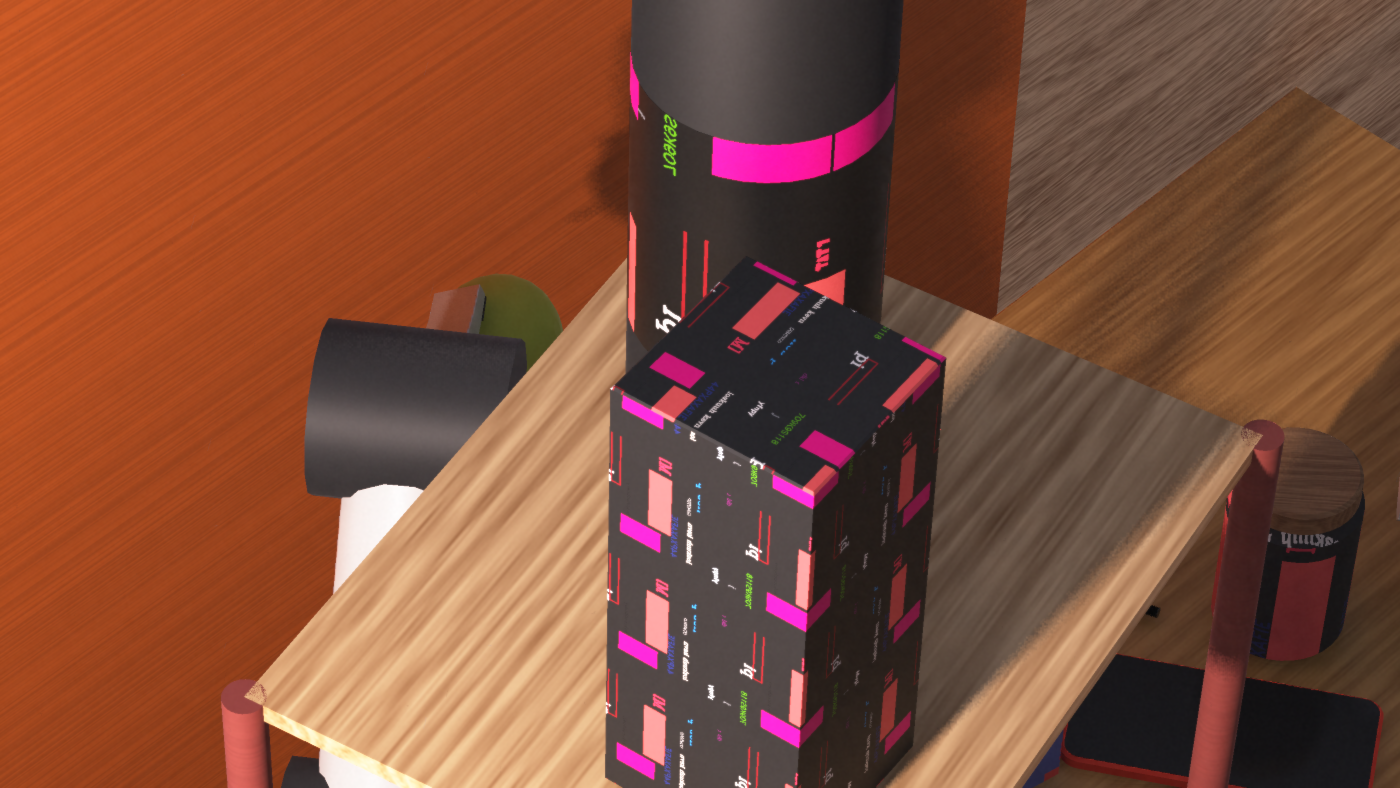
- Say the depth of the surface at [654, 201].
- 5.1 ft
- How far away from the viewer does the jar at [1307, 547] sit?
- 7.6 ft
- Tell me the distance from the viewpoint to the box at [769, 543].
- 4.6 ft
- what depth is the phone at [1271, 737] at
- 7.7 ft
